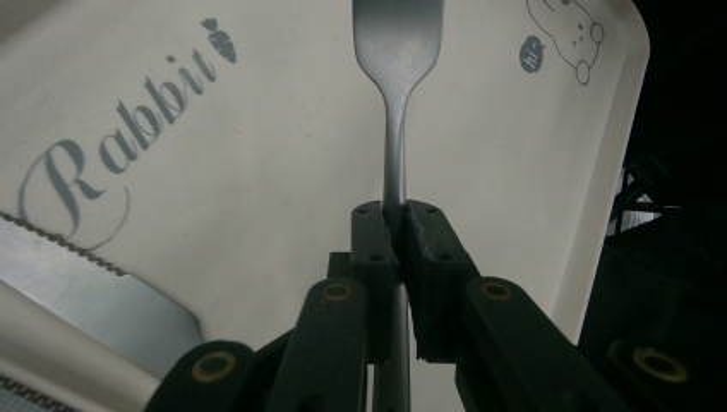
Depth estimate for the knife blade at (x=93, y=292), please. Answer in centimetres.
It's 11.5 cm away.

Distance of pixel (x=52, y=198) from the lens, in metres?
Maybe 0.117 m.

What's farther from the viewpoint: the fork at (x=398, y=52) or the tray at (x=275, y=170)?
That's the tray.

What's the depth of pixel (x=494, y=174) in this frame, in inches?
8.1 in from the camera.

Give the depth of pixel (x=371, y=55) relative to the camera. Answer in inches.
Approximately 3.5 in.

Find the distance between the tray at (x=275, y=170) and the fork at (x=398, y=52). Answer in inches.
That's roughly 3.1 in.

